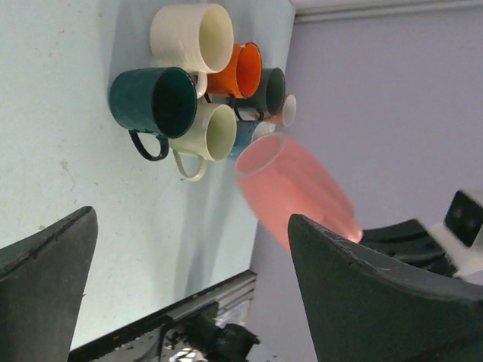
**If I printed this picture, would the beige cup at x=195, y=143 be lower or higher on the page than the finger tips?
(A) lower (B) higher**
B

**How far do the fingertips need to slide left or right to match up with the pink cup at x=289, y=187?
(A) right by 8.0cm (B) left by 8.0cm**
A

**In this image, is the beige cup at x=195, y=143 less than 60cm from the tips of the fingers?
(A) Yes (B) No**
A

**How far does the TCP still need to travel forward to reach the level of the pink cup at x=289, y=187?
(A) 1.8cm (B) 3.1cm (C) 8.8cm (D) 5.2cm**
C

